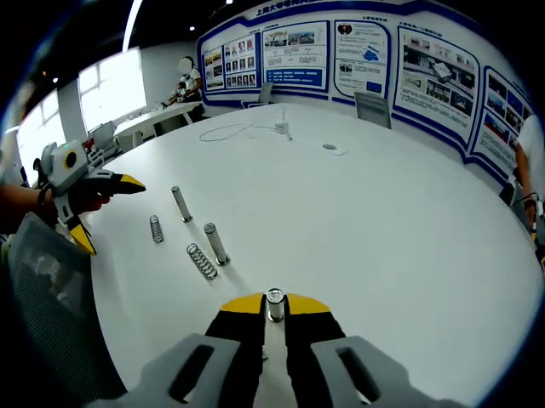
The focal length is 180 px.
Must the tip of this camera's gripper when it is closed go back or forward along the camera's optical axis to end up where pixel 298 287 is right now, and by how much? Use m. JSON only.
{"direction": "forward", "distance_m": 0.049}

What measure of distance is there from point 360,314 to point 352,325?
0.015 metres

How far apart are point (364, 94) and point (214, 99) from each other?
362.9 cm

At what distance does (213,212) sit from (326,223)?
168 millimetres

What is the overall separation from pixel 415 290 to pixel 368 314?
0.254 feet

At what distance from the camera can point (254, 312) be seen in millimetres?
79

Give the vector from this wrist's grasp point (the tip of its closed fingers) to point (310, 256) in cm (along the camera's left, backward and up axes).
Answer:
(-3.7, -7.9, 0.7)

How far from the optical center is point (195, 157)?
16.73 inches

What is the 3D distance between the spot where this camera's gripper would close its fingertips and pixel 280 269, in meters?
0.067

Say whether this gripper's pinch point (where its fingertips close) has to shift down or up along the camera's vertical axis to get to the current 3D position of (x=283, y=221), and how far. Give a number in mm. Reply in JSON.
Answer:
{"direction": "up", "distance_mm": 46}

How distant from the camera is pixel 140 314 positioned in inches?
5.31

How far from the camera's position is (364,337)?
126 millimetres

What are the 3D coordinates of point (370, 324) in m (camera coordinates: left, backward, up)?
(-0.096, -0.136, -0.116)

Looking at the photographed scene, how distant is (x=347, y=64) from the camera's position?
1.413 m

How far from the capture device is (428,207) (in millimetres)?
268

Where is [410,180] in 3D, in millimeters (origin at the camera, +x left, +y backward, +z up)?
(-326, -343, 72)

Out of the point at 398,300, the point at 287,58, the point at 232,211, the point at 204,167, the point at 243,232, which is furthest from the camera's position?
the point at 287,58

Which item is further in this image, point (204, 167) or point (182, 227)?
point (204, 167)

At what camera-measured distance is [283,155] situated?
0.410m

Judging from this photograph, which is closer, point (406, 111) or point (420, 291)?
point (420, 291)

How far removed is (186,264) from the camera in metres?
0.193

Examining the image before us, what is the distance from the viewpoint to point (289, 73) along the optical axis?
6.516 ft

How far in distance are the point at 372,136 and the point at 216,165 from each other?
0.577 metres

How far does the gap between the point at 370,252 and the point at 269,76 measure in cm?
294.2

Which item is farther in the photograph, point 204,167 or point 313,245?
point 204,167

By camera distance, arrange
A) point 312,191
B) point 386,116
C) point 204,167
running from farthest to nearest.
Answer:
point 386,116
point 204,167
point 312,191

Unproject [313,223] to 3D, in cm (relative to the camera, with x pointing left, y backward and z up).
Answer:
(-5.3, -24.4, -1.9)
